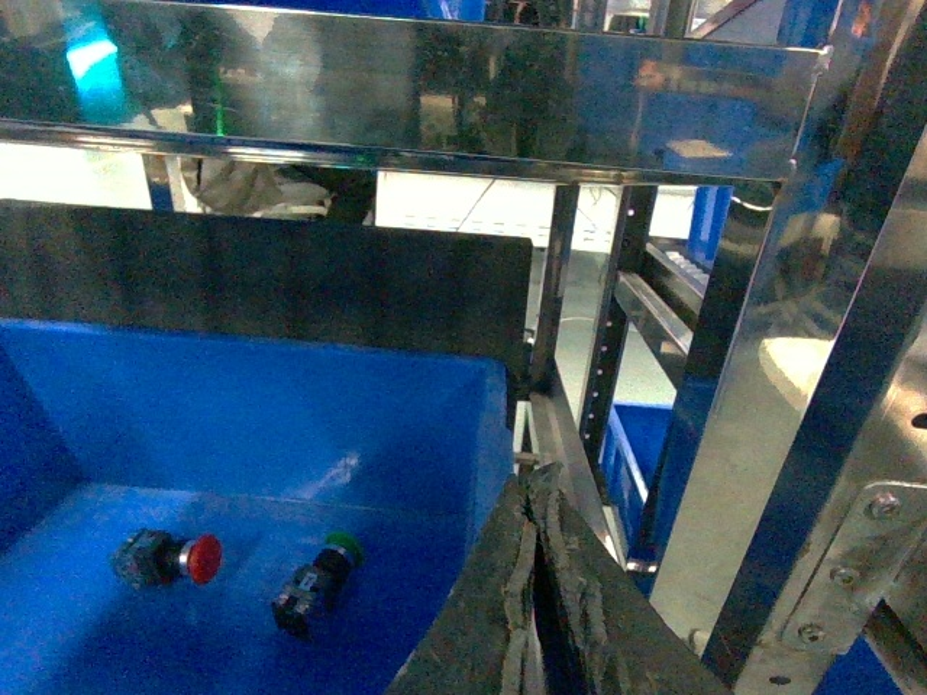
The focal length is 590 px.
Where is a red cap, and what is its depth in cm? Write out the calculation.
Position in the image: (204, 558)
Opposite edges: (203, 536), (203, 584)
Size in the image = 584 - 536 = 48 px
Actual size ≈ 3.7 cm
Depth = focal length · actual size / size in the image = 590 · 3.7 / 48 = 45.5 cm
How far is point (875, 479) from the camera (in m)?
0.279
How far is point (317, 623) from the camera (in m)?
0.446
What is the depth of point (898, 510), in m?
0.282
